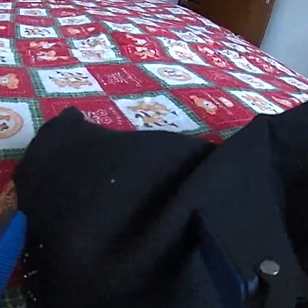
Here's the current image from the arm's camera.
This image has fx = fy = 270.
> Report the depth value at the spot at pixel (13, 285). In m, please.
0.114 m.
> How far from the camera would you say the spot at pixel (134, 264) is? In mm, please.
102 mm.
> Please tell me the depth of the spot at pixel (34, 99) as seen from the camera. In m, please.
0.254 m.
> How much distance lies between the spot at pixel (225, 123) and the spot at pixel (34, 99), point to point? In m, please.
0.216 m.
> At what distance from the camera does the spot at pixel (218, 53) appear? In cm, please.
61.7 cm.
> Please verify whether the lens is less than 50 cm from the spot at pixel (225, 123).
Yes.
